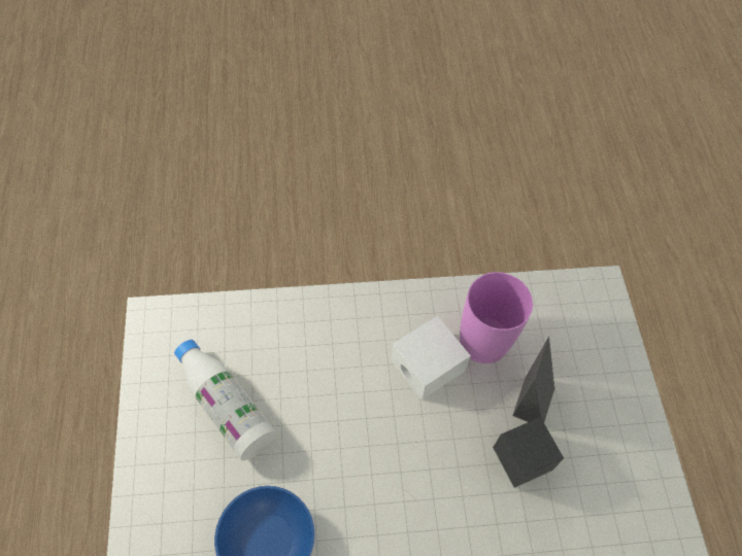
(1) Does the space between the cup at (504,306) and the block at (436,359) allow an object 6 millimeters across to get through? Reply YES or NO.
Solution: YES
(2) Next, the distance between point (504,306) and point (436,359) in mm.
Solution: 123 millimeters
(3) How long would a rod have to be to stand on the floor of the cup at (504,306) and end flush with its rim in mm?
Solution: 107 millimeters
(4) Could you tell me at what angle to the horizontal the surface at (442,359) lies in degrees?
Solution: 0 degrees
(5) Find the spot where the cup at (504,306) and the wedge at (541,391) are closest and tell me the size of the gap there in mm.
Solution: 32 millimeters
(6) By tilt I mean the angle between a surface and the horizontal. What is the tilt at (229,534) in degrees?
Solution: 49 degrees
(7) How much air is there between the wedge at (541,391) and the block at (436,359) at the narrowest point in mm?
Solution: 76 millimeters
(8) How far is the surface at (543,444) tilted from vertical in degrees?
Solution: 90 degrees
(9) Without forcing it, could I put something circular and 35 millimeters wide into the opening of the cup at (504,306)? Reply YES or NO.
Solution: YES
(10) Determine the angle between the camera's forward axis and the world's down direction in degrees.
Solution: 30 degrees
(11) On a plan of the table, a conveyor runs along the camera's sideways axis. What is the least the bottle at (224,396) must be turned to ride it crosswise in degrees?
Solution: 43 degrees
